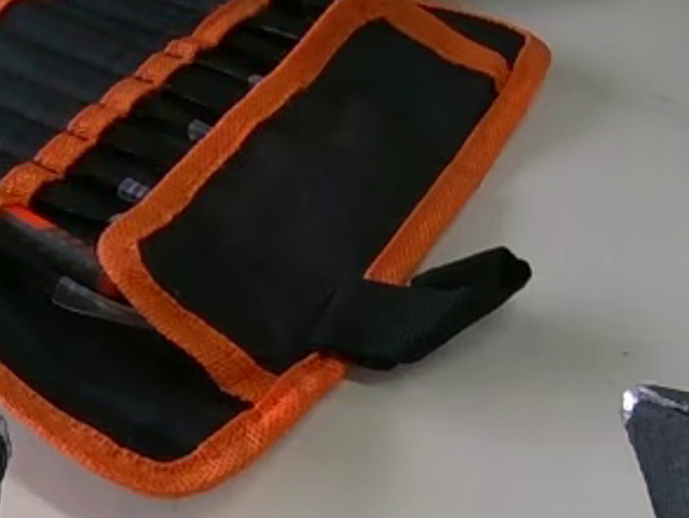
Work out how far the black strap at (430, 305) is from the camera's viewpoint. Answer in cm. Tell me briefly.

Approximately 21.2 centimeters.

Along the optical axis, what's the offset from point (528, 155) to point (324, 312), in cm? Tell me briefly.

Around -5.7 centimeters, I think.

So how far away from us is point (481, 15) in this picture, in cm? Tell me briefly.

31.8 centimeters.

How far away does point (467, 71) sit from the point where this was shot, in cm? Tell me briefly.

Point (467, 71) sits about 28.4 centimeters away.

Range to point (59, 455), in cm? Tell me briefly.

I'd estimate 17.1 centimeters.

